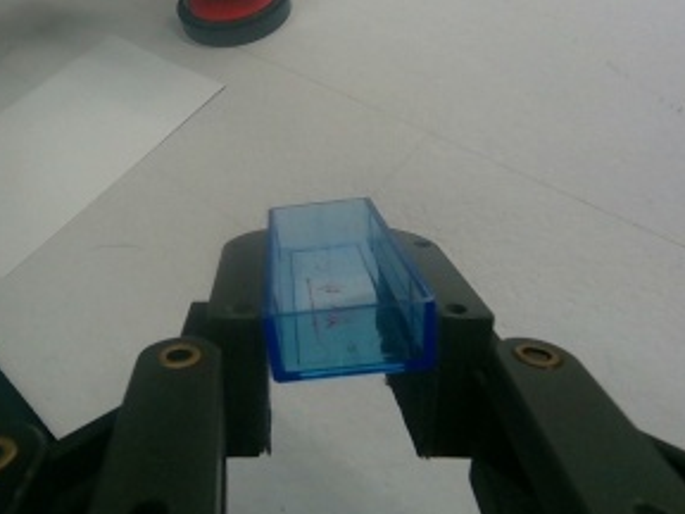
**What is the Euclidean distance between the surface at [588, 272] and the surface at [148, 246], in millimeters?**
176 mm

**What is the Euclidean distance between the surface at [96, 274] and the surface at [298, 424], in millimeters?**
109 mm

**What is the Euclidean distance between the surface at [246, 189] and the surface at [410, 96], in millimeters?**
95 mm

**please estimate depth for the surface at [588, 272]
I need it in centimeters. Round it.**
20 cm

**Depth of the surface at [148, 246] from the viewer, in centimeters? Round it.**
22 cm

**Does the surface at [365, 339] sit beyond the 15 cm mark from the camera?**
no

